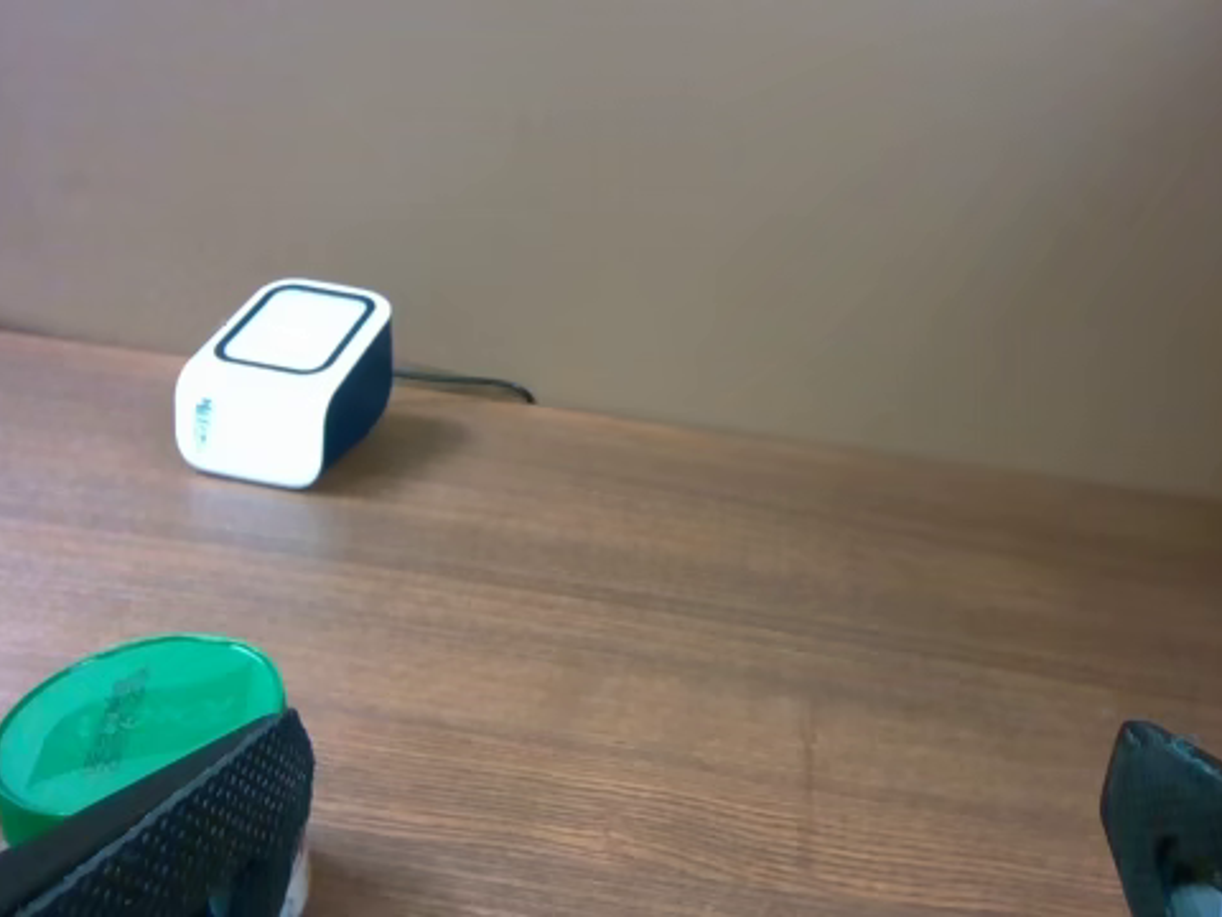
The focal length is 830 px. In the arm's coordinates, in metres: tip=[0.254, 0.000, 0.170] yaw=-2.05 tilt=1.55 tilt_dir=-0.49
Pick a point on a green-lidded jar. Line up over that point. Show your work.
Green-lidded jar: pixel (159, 696)
Going straight down, the gripper lands: below the picture
Offset right in the picture ≈ -0.135 m
Offset up in the picture ≈ 0.099 m
Picture right, in the arm's axes = (cos(yaw), sin(yaw)) = (cos(-2.05), sin(-2.05)) = (-0.461, -0.887)
Picture up, in the arm's axes = (-sin(yaw), cos(yaw)) = (0.887, -0.461)
Move = offset right × picture right + offset up × picture up = -0.135 × (-0.461, -0.887) + 0.099 × (0.887, -0.461) = (0.150, 0.074) m
Goal = tip + move = (0.254, 0.000) + (0.150, 0.074) = (0.404, 0.074) m
Distance to move = √(0.150² + 0.074²) = 0.167 m
Lined up before moving (within 0.02 m)? 0.167 ≥ 0.02, so no
